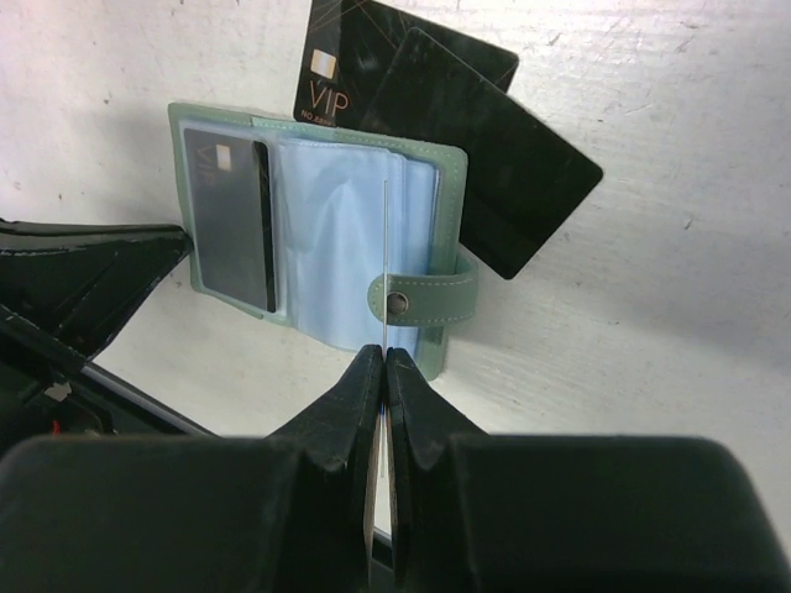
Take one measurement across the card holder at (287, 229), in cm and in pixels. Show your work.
True size ≈ 9.8 cm
Edges: (302, 332), (335, 129)
Size in pixels = √((335 − 302)² + (332 − 129)²) = 206 px
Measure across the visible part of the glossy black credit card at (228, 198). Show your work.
True size ≈ 8.3 cm
Edges: (225, 135), (235, 297)
Size in pixels = √((235 − 225)² + (297 − 135)²) = 162 px
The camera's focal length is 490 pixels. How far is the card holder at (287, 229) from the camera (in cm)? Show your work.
Depth = focal length × true size ÷ size in pixels = 490 × 9.8 ÷ 206 = 23.3 cm
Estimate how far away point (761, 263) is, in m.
0.15
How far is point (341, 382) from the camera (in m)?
0.11
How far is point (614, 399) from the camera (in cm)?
18.7
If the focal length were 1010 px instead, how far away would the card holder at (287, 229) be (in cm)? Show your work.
Depth = focal length × true size ÷ size in pixels = 1010 × 9.8 ÷ 206 = 48.0 cm
